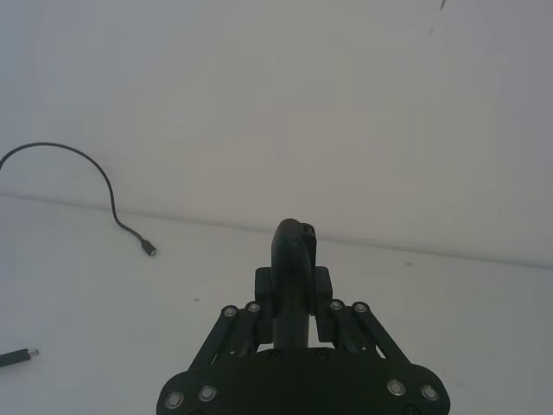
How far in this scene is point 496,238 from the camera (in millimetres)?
527

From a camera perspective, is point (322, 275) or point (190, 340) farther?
point (190, 340)

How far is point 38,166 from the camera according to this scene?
0.624 m

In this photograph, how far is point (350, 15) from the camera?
41.7 centimetres

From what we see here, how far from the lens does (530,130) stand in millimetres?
445

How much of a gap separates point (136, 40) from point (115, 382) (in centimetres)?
44.1

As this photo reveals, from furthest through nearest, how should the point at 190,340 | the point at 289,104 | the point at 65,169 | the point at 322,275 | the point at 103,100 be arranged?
the point at 65,169 → the point at 103,100 → the point at 289,104 → the point at 190,340 → the point at 322,275

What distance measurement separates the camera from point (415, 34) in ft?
1.364

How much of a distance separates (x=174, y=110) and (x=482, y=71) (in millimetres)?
430

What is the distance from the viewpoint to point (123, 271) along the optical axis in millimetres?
481

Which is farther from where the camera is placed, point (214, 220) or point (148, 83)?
point (214, 220)

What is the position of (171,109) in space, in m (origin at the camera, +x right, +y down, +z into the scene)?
(-0.165, -0.151, 0.522)

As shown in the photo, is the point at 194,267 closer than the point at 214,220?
Yes

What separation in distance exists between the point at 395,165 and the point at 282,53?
0.226m

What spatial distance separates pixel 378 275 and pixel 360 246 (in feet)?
0.221

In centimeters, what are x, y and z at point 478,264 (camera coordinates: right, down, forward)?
(31.0, 8.9, 52.3)

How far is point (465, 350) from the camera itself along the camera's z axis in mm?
390

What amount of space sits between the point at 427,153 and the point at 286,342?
1.346ft

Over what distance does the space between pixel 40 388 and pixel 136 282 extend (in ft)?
0.514

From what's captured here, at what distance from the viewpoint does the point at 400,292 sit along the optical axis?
0.464 meters

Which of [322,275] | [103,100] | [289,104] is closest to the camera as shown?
[322,275]

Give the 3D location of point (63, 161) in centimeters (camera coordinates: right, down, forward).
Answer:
(-38.8, -8.4, 60.8)

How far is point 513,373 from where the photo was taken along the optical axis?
0.370 metres
